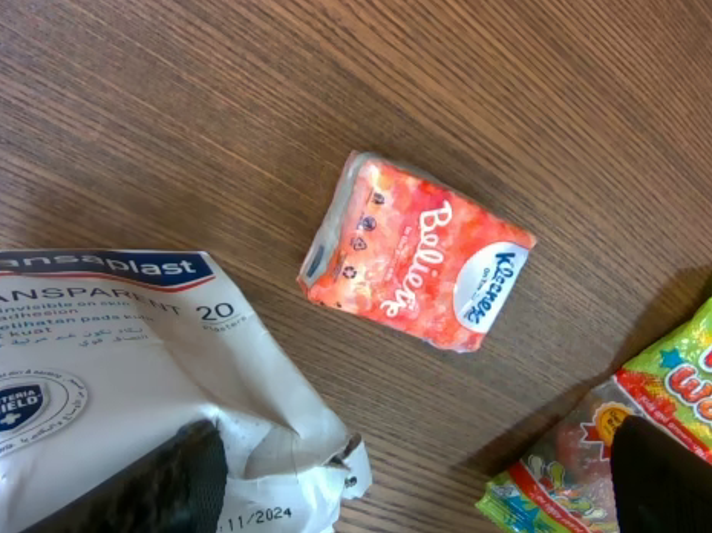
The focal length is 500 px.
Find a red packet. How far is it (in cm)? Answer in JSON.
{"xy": [415, 259], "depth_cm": 17.2}
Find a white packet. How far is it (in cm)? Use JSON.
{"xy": [100, 346], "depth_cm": 10.0}
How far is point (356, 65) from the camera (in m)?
0.173
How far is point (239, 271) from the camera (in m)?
0.186
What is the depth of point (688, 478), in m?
0.073
